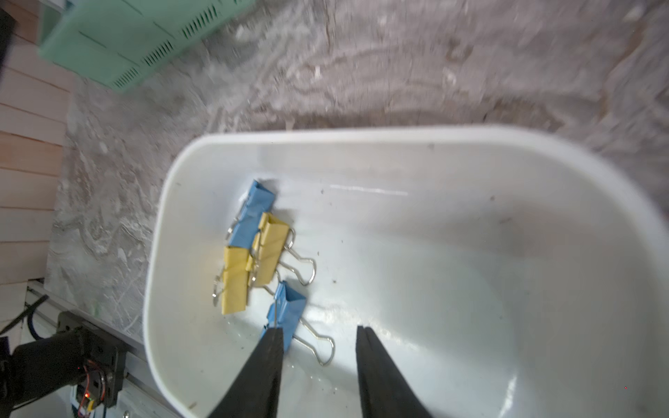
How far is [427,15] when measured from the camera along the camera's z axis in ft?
0.53

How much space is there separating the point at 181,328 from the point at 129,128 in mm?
313

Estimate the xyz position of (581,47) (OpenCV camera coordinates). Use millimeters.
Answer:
(137, -78, 124)

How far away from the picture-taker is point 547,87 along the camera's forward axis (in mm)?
128

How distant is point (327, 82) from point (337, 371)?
20.8cm

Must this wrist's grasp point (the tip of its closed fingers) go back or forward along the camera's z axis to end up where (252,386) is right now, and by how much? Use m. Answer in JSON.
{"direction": "back", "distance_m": 0.031}

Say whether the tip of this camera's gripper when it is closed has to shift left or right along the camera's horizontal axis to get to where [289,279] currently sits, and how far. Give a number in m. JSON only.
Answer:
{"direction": "left", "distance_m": 0.027}

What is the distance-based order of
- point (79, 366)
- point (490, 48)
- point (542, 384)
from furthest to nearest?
point (79, 366)
point (490, 48)
point (542, 384)

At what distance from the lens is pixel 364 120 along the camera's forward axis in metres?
0.18

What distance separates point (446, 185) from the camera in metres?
0.14

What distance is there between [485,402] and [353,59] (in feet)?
0.74

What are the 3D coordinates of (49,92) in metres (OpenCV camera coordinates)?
(-0.601, -0.234, 0.516)

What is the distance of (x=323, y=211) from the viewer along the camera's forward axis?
0.605 feet

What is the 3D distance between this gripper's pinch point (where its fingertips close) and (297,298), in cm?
8.8

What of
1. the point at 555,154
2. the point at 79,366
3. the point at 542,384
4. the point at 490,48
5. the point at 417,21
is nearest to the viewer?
the point at 555,154

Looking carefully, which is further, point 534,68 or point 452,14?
point 452,14

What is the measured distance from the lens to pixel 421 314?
5.75 inches

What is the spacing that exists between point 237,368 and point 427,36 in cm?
26.2

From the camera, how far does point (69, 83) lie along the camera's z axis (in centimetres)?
54.5

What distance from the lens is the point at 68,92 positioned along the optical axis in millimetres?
540

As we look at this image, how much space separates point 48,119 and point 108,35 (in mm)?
424

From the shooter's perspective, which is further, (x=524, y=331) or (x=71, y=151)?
(x=71, y=151)

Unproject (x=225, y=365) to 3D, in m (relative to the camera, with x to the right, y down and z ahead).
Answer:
(-0.072, 0.113, 0.177)

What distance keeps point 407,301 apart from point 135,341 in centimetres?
33.5

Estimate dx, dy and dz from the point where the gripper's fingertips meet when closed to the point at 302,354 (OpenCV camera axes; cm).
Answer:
(-1.5, 5.6, 8.6)

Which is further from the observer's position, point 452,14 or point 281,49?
point 281,49

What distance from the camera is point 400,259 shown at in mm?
155
